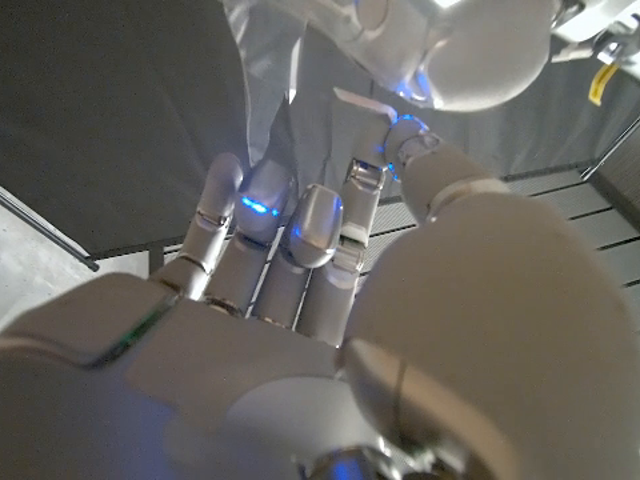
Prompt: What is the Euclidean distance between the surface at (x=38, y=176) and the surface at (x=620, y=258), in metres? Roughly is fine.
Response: Roughly 2.39 m.

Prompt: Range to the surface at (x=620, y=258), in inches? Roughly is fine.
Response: It's about 66 in away.

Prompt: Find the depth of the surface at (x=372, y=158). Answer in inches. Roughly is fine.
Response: Estimated at 5 in.

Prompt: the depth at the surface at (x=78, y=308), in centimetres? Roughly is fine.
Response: I'd say 6 cm.

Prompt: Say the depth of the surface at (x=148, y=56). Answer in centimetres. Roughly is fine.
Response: The depth is 44 cm.

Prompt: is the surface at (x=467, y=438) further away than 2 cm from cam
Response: yes

